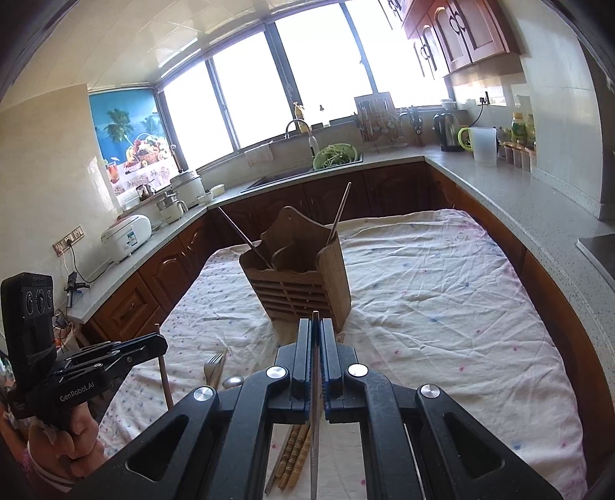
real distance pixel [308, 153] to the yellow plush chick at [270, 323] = Not visible.
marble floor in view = No.
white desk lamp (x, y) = Not in this picture.
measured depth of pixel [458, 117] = 51.1 inches.
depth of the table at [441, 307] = 12.9 inches.
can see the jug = Yes.
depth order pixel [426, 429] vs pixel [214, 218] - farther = Pixel [214, 218].
